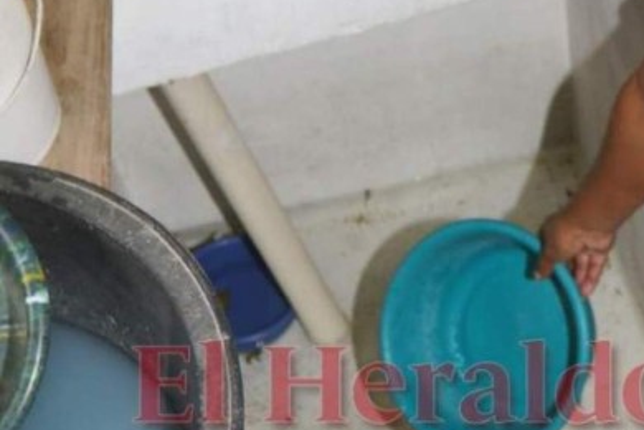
estimated width of the white pvc pipe	0.06 m.
